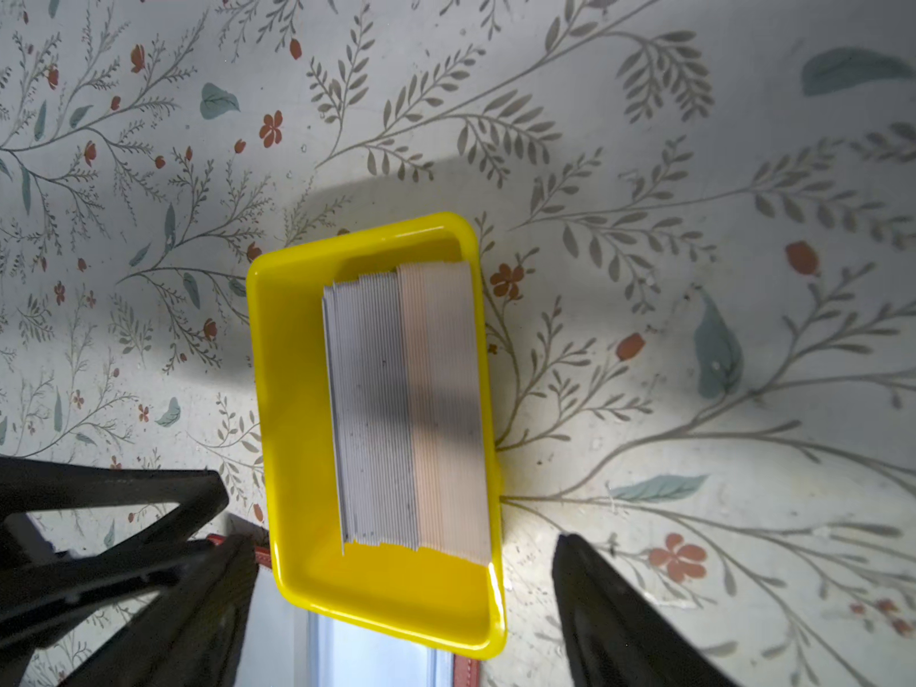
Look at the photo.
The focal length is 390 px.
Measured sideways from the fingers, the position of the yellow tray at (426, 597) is 6 mm right.
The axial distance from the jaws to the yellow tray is 26 mm.
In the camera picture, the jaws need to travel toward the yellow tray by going down.
